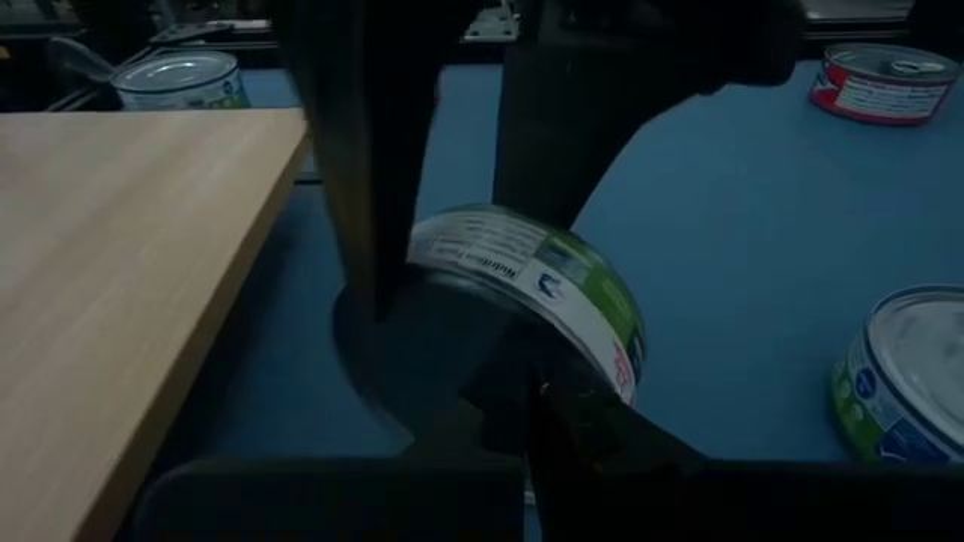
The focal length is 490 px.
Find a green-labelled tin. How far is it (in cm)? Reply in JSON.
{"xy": [527, 286], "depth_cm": 10.3}
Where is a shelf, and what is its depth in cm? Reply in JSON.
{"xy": [137, 271], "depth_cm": 17.1}
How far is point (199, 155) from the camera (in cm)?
23.3
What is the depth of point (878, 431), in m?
0.150
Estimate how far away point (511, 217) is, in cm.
12.1
